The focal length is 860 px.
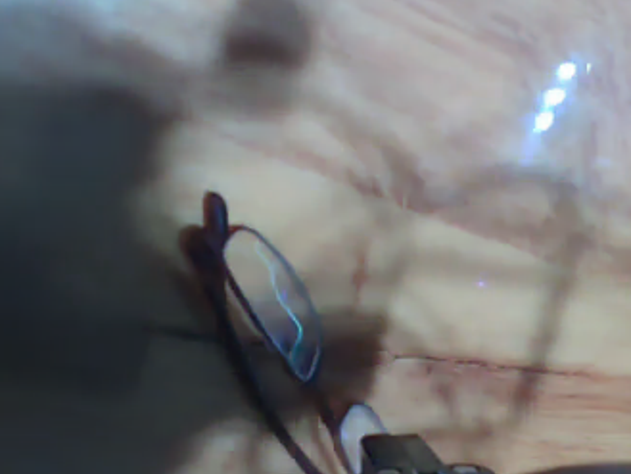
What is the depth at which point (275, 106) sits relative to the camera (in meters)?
0.246

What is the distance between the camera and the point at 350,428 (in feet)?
0.936

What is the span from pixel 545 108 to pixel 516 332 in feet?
0.248

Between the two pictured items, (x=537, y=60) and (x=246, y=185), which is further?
(x=537, y=60)

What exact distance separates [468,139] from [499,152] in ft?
0.040

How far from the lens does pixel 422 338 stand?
28.7cm

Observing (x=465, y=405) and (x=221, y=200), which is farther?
(x=465, y=405)

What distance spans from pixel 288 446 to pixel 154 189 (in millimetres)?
97

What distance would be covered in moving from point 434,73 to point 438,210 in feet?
0.139

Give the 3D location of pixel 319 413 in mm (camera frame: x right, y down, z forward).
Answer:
(1, 57, 280)

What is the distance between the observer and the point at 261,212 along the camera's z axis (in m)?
0.253

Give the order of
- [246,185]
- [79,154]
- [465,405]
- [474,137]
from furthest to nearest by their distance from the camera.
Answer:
1. [465,405]
2. [474,137]
3. [246,185]
4. [79,154]

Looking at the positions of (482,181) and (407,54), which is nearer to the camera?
(407,54)

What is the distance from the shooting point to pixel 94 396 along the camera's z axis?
9.80 inches

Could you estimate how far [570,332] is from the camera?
0.309 meters

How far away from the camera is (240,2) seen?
23.4 cm

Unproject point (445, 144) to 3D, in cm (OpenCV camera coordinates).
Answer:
(4.0, -2.8, 27.0)

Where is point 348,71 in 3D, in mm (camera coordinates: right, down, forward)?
(9, -47, 252)

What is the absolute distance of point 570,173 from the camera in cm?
29.0

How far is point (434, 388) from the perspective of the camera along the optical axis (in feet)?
0.965

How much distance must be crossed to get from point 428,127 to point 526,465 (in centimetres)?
13.4

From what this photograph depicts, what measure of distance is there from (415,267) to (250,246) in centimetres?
5.6

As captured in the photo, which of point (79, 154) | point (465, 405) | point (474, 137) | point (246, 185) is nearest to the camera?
point (79, 154)
